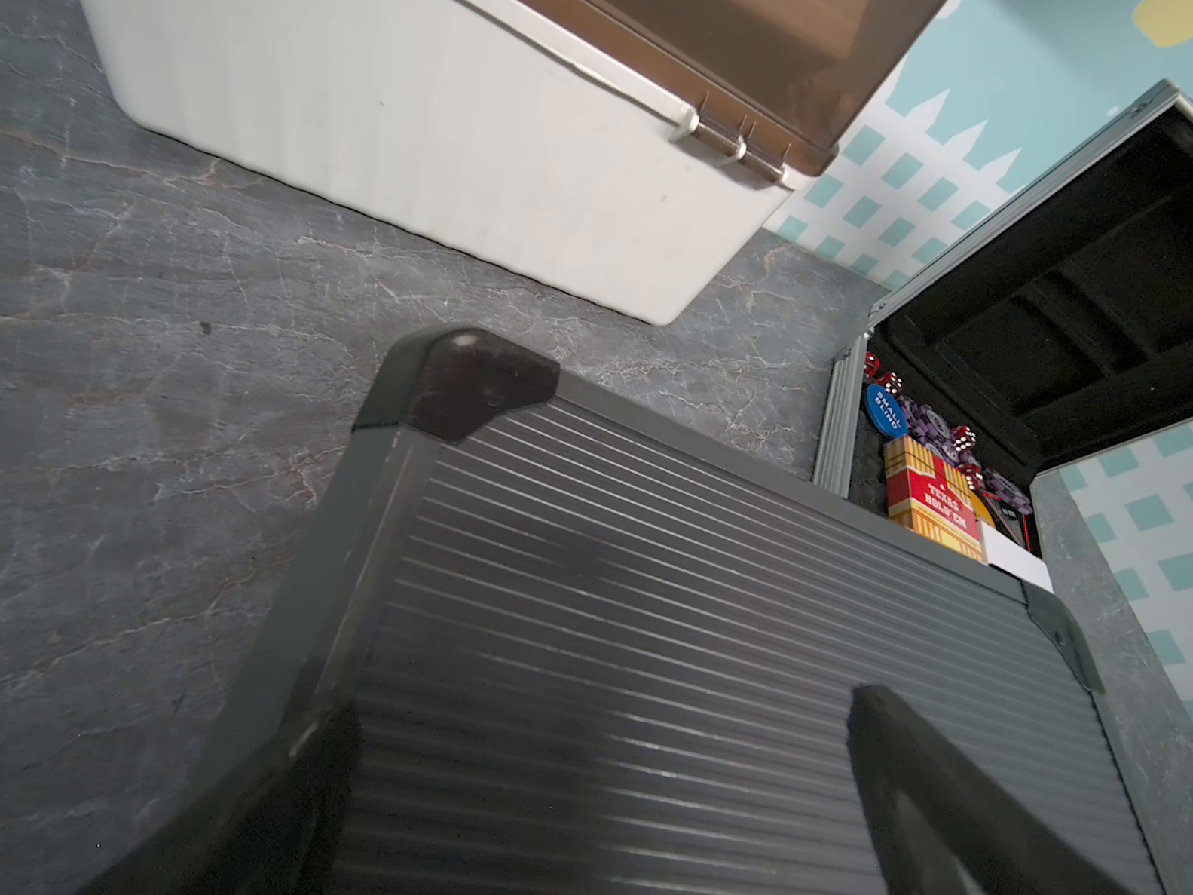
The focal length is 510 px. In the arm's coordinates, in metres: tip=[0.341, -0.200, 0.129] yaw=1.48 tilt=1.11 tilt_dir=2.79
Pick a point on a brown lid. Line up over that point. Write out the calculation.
Brown lid: at (781, 62)
Going straight down, the gripper lands at: (545, 732)
Offset right in the image ≈ 0.066 m
Offset up in the image ≈ 0.230 m
Image right, in the arm's axes = (cos(yaw), sin(yaw)) = (cos(1.48), sin(1.48)) = (0.091, 0.996)
Image up, in the arm's axes = (-sin(yaw), cos(yaw)) = (-0.996, 0.091)
Move = offset right × image right + offset up × image up = 0.066 × (0.091, 0.996) + 0.230 × (-0.996, 0.091) = (-0.223, 0.087) m
New position = tip + move = (0.341, -0.200) + (-0.223, 0.087) = (0.118, -0.113) m
Length of the move = √((-0.223)² + 0.087²) = 0.239 m
Lined up to begin with (within 0.02 m)? 0.239 ≥ 0.02, so no
